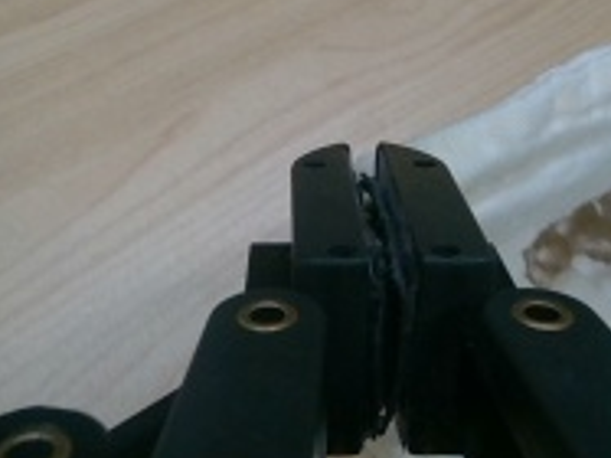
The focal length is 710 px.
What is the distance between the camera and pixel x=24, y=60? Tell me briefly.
It's 20.9 centimeters away.
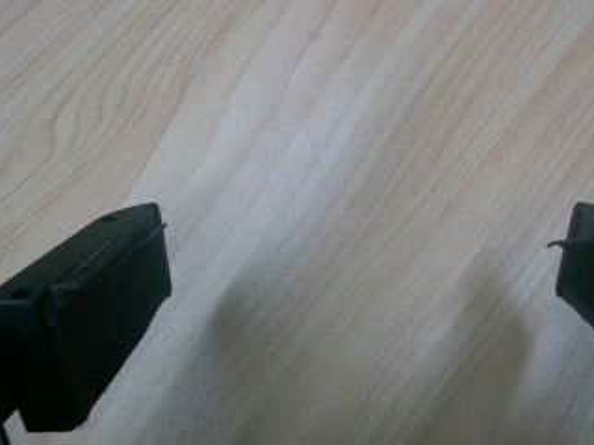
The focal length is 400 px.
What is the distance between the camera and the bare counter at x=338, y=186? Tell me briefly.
It's 12.1 centimeters away.
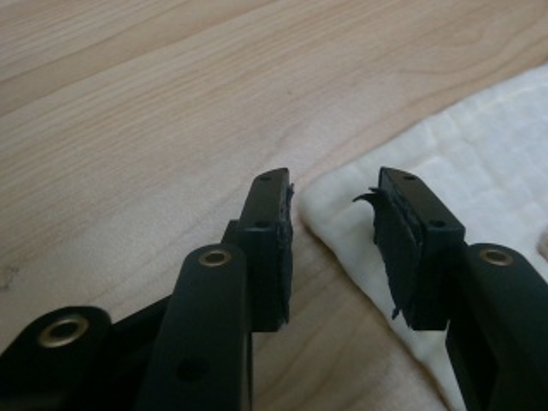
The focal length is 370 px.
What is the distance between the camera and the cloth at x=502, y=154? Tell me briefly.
It's 12.1 centimeters away.
